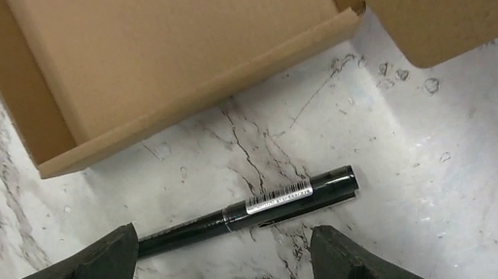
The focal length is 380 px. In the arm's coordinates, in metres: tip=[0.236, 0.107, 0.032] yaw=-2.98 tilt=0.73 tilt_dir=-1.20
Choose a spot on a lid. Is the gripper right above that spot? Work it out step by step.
Lid: at (443, 3)
Where the gripper would land: (229, 223)
Offset right in the picture ≈ 0.063 m
Offset up in the picture ≈ 0.072 m
Picture right, in the arm's axes = (cos(yaw), sin(yaw)) = (cos(-2.98), sin(-2.98)) = (-0.987, -0.161)
Picture up, in the arm's axes = (-sin(yaw), cos(yaw)) = (0.161, -0.987)
Move = offset right * picture right + offset up * picture up = 0.063 * (-0.987, -0.161) + 0.072 * (0.161, -0.987) = (-0.051, -0.081) m
New position = tip + move = (0.236, 0.107) + (-0.051, -0.081) = (0.185, 0.026) m
Length of the move = sqrt((-0.051)^2 + (-0.081)^2) = 0.096 m
Lined up (within 0.02 m)? 0.096 >= 0.02, so no
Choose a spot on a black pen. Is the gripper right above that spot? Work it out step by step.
Black pen: at (334, 187)
Where the gripper would land: (229, 223)
Offset right in the picture ≈ 0.042 m
Offset up in the picture ≈ 0.017 m
Picture right, in the arm's axes = (cos(yaw), sin(yaw)) = (cos(-2.98), sin(-2.98)) = (-0.987, -0.161)
Picture up, in the arm's axes = (-sin(yaw), cos(yaw)) = (0.161, -0.987)
Move = offset right * picture right + offset up * picture up = 0.042 * (-0.987, -0.161) + 0.017 * (0.161, -0.987) = (-0.039, -0.024) m
New position = tip + move = (0.236, 0.107) + (-0.039, -0.024) = (0.197, 0.083) m
Length of the move = sqrt((-0.039)^2 + (-0.024)^2) = 0.046 m
Lined up (within 0.02 m)? 0.046 >= 0.02, so no
